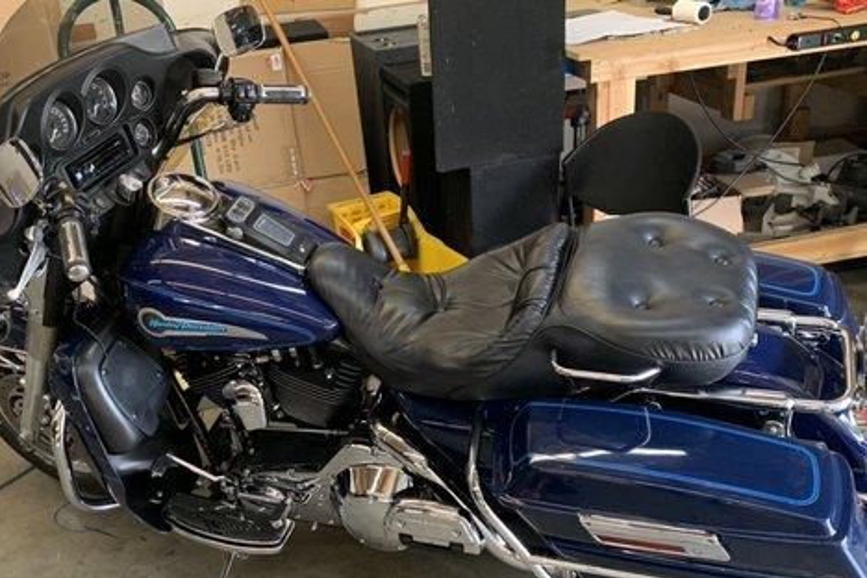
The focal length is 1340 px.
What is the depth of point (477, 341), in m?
2.529
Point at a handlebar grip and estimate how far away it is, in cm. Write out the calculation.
Pixel: (75, 249)
Edges: (69, 215), (80, 282)
Size in pixels = √((80 − 69)² + (282 − 215)²) = 68 px
Actual size ≈ 12.1 cm
Depth = focal length × actual size / size in pixels = 1340 × 12.1 / 68 = 238.4 cm
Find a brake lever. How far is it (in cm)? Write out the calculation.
Pixel: (32, 260)
Edges: (17, 301), (43, 223)
Size in pixels = √((43 − 17)² + (301 − 223)²) = 82 px
Actual size ≈ 15.4 cm
Depth = focal length × actual size / size in pixels = 1340 × 15.4 / 82 = 251.7 cm
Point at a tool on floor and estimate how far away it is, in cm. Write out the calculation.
Pixel: (402, 223)
Edges: (386, 262), (410, 150)
Size in pixels = √((410 − 386)² + (262 − 150)²) = 115 px
Actual size ≈ 31.0 cm
Depth = focal length × actual size / size in pixels = 1340 × 31.0 / 115 = 361.2 cm
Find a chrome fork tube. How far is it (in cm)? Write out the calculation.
Pixel: (36, 354)
Edges: (30, 441), (45, 260)
Size in pixels = √((45 − 30)² + (441 − 260)²) = 182 px
Actual size ≈ 36.9 cm
Depth = focal length × actual size / size in pixels = 1340 × 36.9 / 182 = 271.7 cm
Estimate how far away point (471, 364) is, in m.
2.498
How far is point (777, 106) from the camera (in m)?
4.481
